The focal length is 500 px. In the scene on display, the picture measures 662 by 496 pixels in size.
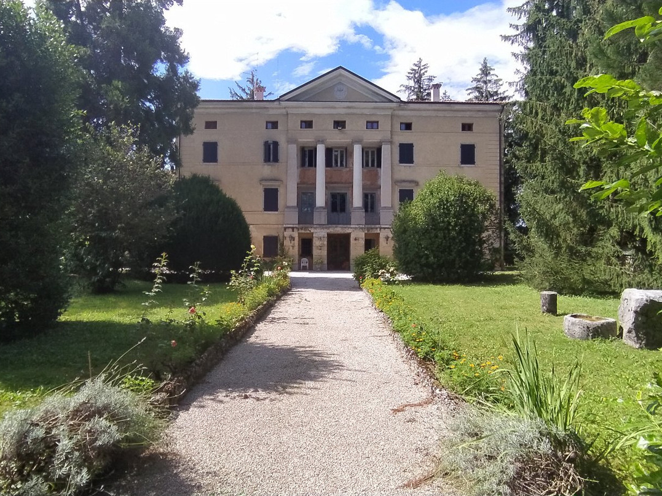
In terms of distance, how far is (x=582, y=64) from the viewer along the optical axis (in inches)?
679

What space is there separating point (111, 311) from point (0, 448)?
869cm

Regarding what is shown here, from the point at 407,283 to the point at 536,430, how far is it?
52.8 ft

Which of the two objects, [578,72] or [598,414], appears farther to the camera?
[578,72]

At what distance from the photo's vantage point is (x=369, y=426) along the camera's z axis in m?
4.82

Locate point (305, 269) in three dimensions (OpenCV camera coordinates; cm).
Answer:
(-161, 132, 3120)

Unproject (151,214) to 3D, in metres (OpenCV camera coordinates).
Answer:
(-5.44, -1.02, 15.14)

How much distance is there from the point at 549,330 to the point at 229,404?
668cm

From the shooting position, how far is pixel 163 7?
2460 centimetres

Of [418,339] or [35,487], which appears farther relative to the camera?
[418,339]

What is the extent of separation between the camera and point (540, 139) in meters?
18.1

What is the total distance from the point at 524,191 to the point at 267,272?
1045 cm

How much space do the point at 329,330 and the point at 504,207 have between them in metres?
28.0

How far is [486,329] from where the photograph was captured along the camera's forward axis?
9.46 m

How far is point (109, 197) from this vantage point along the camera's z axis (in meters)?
14.4

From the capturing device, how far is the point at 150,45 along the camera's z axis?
76.8 feet

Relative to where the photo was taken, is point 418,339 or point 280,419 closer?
point 280,419

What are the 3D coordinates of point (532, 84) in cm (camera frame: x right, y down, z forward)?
(786, -638, 1949)

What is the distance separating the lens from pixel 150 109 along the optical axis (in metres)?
24.6

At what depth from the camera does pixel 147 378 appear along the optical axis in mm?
5358

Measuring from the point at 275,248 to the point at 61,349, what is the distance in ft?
79.9

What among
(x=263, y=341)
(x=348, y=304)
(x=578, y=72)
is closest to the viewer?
(x=263, y=341)

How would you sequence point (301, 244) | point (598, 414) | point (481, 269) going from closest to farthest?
1. point (598, 414)
2. point (481, 269)
3. point (301, 244)
